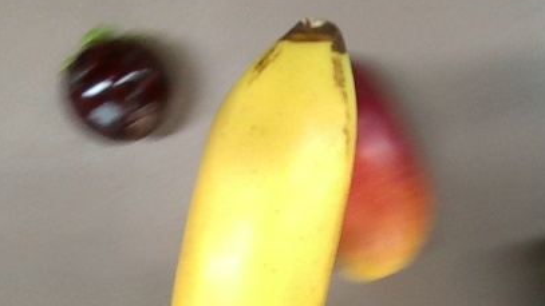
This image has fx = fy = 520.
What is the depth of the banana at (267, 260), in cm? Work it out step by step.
Physical size ≈ 3.5 cm
Opposite edges: (180, 250), (331, 268)
Size in the image = sqrt((331 - 180)^2 + (268 - 250)^2) = 152 px
Depth = focal length * physical size / size in the image = 520 * 3.5 / 152 = 12.0 cm
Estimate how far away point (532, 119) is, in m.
0.297
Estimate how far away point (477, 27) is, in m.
0.292
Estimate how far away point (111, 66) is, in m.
0.270
